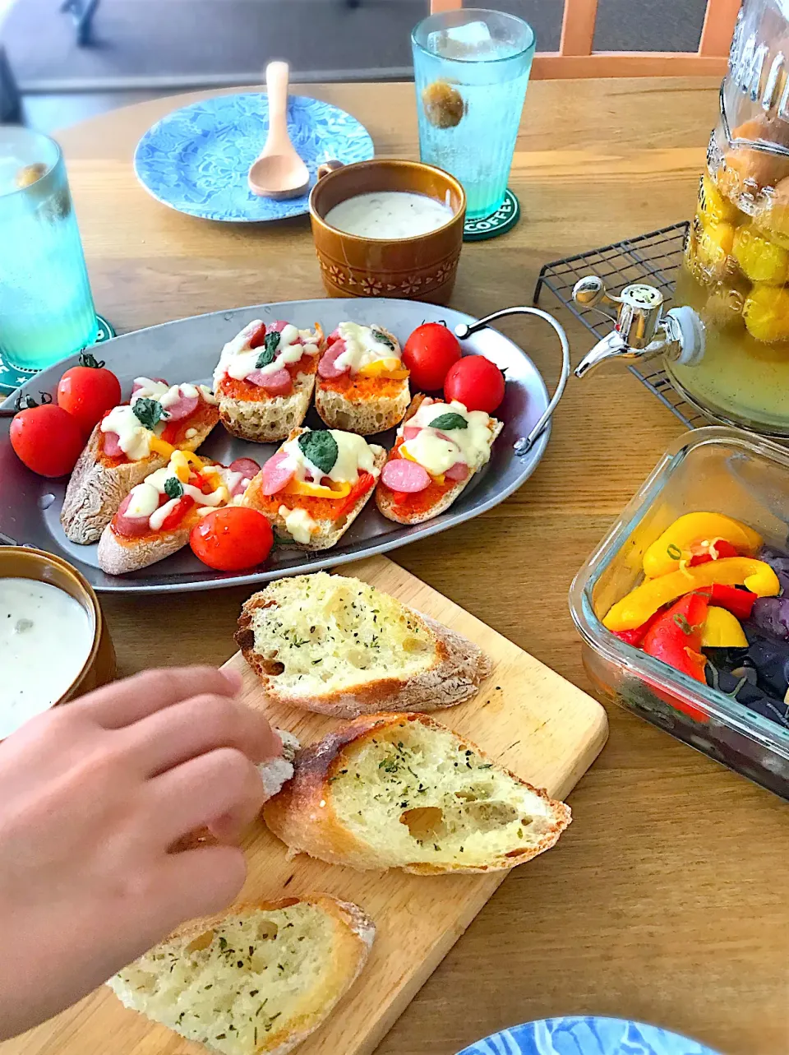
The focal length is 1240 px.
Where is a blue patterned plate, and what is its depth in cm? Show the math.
Position in the image: (229, 149)
Opposite edges: (136, 172), (366, 132)
Span in the image = sqrt((366 - 136)^2 + (172 - 132)^2) = 233 px
Actual span: about 17.4 cm
Distance from the camera = focal length * actual span / span in the image = 1240 * 17.4 / 233 = 92.6 cm
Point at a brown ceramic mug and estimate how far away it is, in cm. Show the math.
Position in the image: (387, 254)
Opposite edges: (311, 192), (456, 272)
Span in the image = sqrt((456 - 311)^2 + (272 - 192)^2) = 166 px
Actual span: about 10.3 cm
Distance from the camera = focal length * actual span / span in the image = 1240 * 10.3 / 166 = 76.9 cm
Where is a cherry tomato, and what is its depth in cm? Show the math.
Position in the image: (232, 538)
Opposite edges: (189, 543), (274, 535)
Span in the image = sqrt((274 - 189)^2 + (543 - 535)^2) = 85 px
Actual span: about 4.4 cm
Distance from the camera = focal length * actual span / span in the image = 1240 * 4.4 / 85 = 64.2 cm
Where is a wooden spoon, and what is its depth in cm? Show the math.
Position in the image: (279, 145)
Opposite edges: (278, 62), (279, 197)
Span in the image = sqrt((279 - 278)^2 + (197 - 62)^2) = 135 px
Actual span: about 9.7 cm
Distance from the camera = focal length * actual span / span in the image = 1240 * 9.7 / 135 = 89.1 cm
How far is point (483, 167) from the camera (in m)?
0.864
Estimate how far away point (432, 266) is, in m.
0.764
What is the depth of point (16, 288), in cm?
72.8
